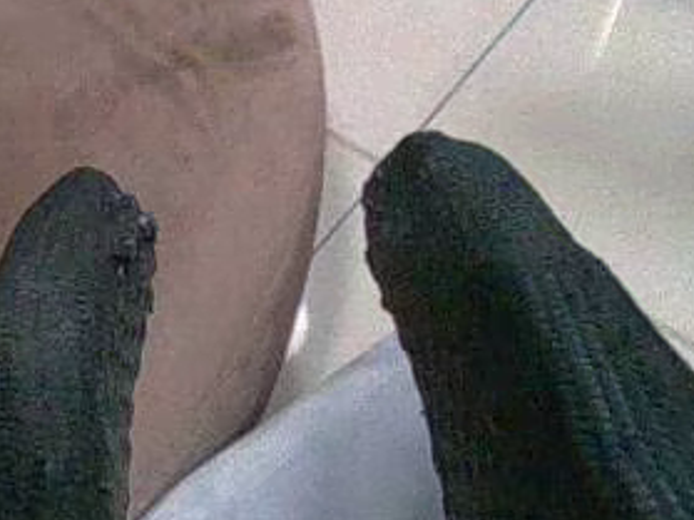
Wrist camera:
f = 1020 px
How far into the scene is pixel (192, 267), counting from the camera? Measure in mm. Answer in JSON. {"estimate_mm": 446}
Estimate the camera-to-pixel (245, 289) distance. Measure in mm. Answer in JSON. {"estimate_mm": 462}
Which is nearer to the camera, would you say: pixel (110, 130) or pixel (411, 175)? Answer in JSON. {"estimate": "pixel (411, 175)"}
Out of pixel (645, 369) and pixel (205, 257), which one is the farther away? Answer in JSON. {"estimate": "pixel (205, 257)"}
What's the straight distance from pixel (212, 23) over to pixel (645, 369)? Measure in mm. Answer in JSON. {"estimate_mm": 469}
